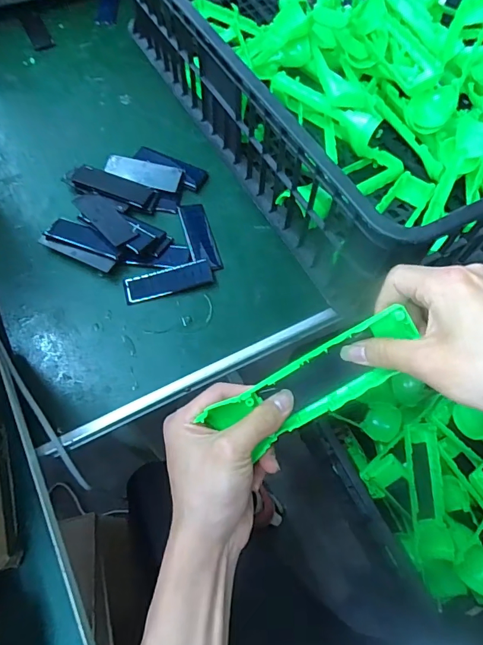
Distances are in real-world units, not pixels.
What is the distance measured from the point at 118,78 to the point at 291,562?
0.955 meters

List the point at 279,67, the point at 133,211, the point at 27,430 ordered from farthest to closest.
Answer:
the point at 279,67 > the point at 133,211 > the point at 27,430

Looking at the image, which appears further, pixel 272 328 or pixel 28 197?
pixel 28 197

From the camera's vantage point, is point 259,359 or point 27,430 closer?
point 27,430

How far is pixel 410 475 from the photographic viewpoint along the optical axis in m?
0.538

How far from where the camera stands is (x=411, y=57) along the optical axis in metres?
0.491

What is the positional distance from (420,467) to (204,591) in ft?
1.256

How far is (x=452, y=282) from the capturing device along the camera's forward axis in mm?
244

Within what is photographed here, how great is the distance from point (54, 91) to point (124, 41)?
14.9cm

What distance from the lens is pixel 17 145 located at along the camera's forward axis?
1.805 ft

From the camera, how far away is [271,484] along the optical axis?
41.92 inches

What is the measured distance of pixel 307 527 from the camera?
104.1cm

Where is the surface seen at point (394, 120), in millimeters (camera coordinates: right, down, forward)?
(194, -254, 540)

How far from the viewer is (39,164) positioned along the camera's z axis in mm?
531

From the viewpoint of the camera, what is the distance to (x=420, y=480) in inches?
21.34

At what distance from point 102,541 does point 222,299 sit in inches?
23.90

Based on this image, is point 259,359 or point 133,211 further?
point 133,211

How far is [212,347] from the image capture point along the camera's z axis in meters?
0.429

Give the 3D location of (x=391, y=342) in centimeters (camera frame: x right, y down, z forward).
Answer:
(9.7, 1.3, 27.6)

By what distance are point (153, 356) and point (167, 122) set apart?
33.8cm

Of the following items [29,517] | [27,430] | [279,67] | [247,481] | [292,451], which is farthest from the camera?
[292,451]

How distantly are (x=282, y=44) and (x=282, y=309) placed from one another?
347 mm

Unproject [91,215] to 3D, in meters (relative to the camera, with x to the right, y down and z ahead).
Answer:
(-0.167, -0.119, 0.477)
